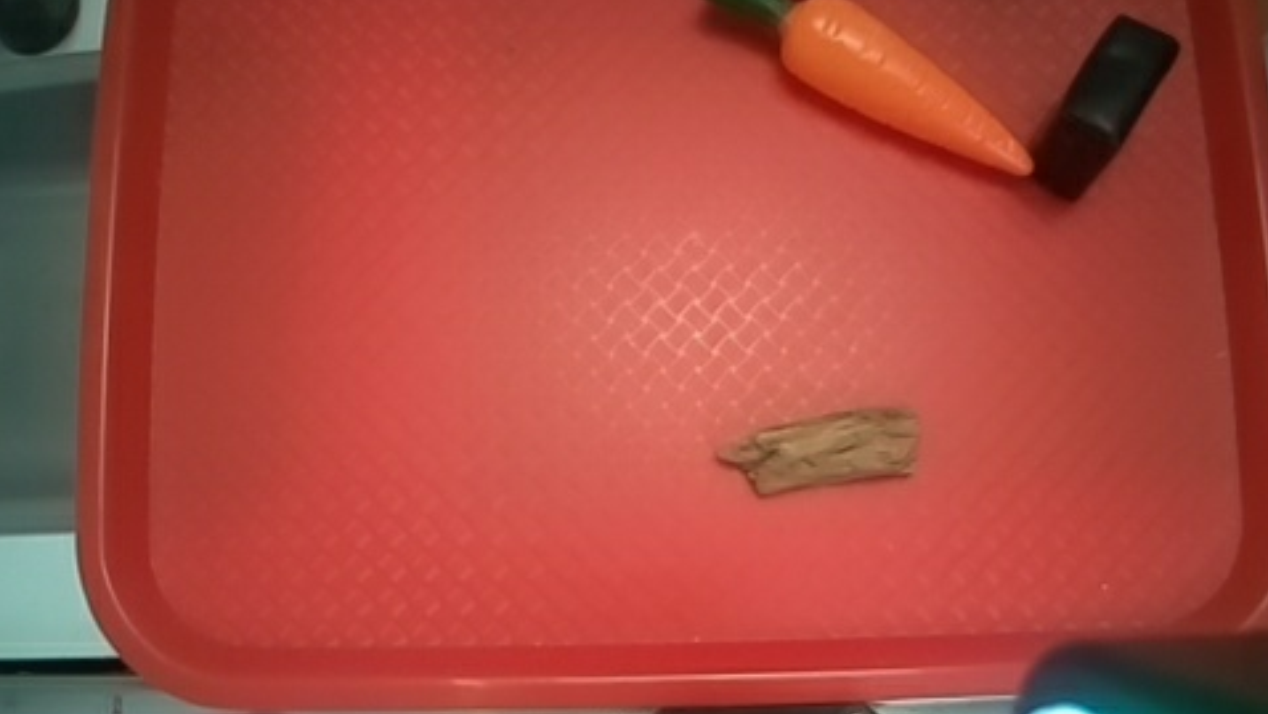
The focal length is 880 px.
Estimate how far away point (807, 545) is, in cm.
29.2
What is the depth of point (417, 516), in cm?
28.9
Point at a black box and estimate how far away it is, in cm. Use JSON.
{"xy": [1107, 104], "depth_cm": 25.7}
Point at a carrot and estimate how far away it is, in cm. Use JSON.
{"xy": [889, 80], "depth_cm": 28.5}
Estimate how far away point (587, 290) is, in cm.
29.7
